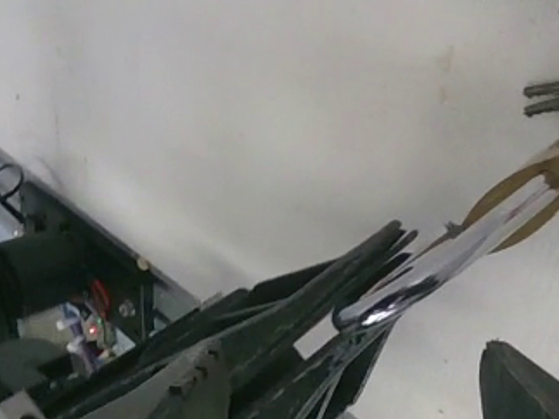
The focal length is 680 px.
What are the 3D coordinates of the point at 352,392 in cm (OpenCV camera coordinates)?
(2.6, 6.5, 23.6)

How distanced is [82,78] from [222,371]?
409 mm

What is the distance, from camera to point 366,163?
316 mm

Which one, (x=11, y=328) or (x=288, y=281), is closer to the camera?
(x=288, y=281)

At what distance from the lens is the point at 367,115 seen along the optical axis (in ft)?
1.010

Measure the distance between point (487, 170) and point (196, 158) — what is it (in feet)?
0.669

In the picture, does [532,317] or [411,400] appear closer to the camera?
[532,317]

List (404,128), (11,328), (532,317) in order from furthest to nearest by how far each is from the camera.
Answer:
(11,328) → (404,128) → (532,317)

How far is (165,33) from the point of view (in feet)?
1.350

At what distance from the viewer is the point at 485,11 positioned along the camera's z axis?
0.251 metres

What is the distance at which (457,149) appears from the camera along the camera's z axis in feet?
0.901

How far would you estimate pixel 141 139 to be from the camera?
46.4 cm

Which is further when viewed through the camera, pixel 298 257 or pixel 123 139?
pixel 123 139

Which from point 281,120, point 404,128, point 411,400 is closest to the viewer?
point 404,128

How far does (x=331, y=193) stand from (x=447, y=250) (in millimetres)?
182

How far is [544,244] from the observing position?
0.832ft

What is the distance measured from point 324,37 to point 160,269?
237 mm

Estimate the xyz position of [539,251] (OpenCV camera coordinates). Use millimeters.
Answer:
(103, 16, 257)

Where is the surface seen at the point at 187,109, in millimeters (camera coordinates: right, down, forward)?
(-53, -58, 415)

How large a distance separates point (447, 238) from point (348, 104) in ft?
0.525

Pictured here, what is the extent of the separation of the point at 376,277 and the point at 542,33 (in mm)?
114

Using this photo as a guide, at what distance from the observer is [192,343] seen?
0.229m

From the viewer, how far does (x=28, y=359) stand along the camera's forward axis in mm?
327
